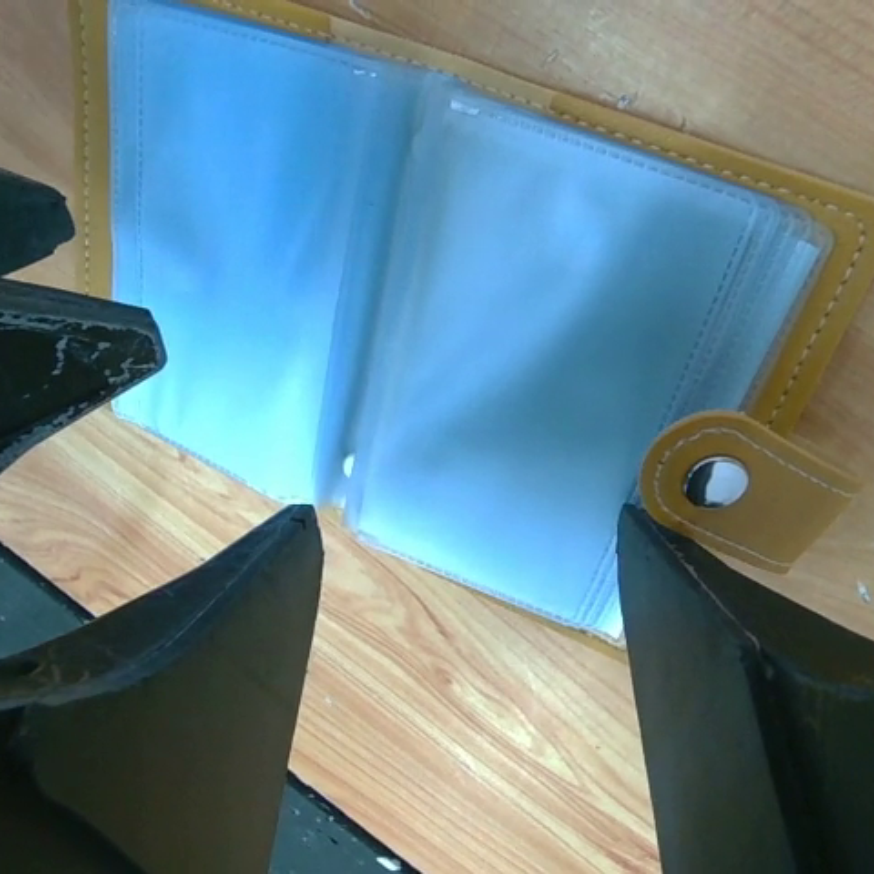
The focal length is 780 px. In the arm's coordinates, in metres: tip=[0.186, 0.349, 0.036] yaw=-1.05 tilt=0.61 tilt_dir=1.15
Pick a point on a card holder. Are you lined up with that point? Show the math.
Card holder: pixel (461, 283)
Spot straight below the gripper: (463, 497)
Offset right in the picture ≈ 0.000 m
Offset up in the picture ≈ 0.044 m
Picture right, in the arm's axes = (cos(yaw), sin(yaw)) = (cos(-1.05), sin(-1.05)) = (0.498, -0.867)
Picture up, in the arm's axes = (-sin(yaw), cos(yaw)) = (0.867, 0.498)
Move = offset right × picture right + offset up × picture up = 0.000 × (0.498, -0.867) + 0.044 × (0.867, 0.498) = (0.038, 0.022) m
New position = tip + move = (0.186, 0.349) + (0.038, 0.022) = (0.224, 0.371) m
Distance to move = √(0.038² + 0.022²) = 0.044 m
Lined up (within 0.02 m)? 0.044 ≥ 0.02, so no
